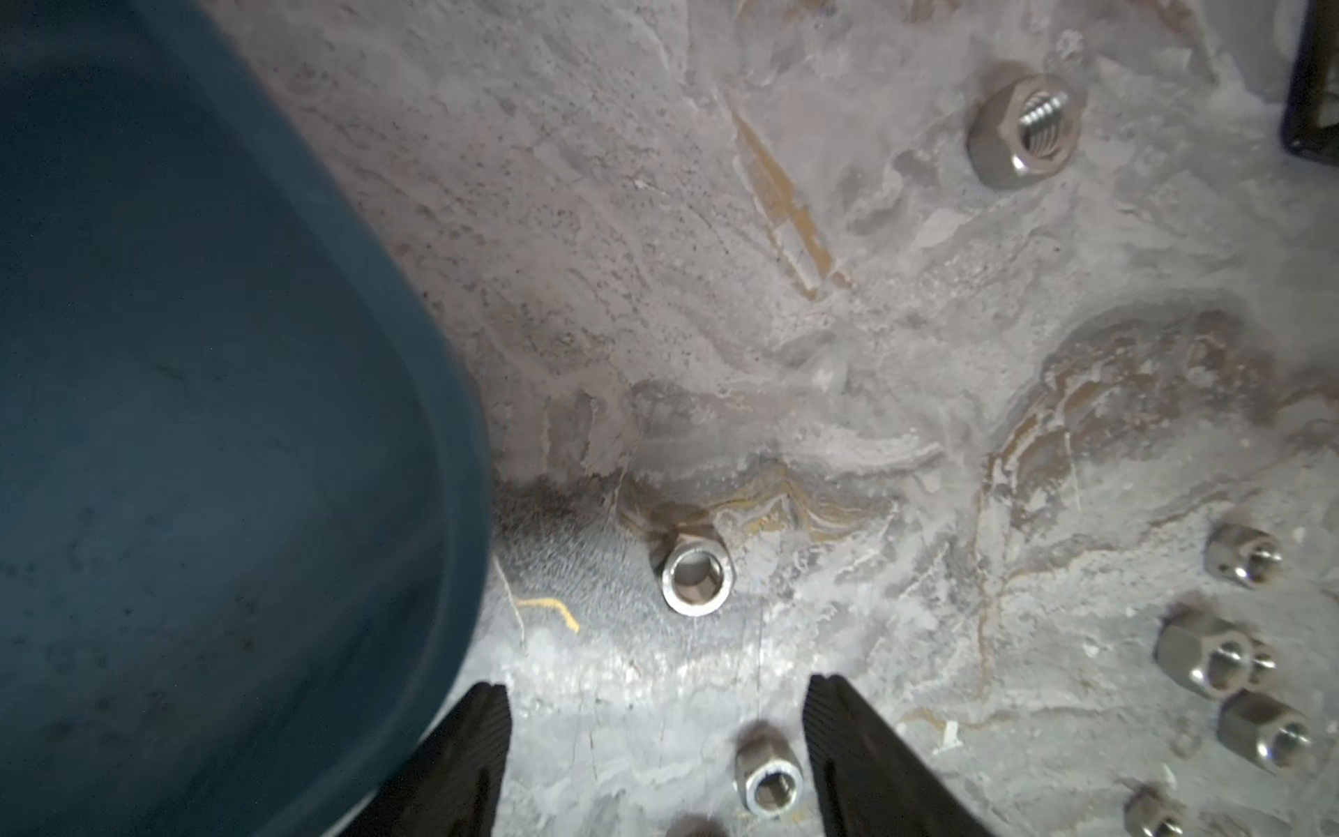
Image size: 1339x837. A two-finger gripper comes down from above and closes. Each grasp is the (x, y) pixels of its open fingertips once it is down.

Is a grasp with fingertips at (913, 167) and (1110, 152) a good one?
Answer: Yes

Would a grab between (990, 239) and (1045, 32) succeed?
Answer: Yes

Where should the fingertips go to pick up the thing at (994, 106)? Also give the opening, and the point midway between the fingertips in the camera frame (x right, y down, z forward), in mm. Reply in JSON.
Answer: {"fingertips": [[989, 47], [1038, 226]], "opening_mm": 48, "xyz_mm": [102, -77, 134]}

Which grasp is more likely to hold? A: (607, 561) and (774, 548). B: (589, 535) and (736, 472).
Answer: A

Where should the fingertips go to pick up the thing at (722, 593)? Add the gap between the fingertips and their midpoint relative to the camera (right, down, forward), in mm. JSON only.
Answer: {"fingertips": [[626, 607], [758, 522]], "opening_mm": 44, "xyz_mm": [10, 37, 135]}

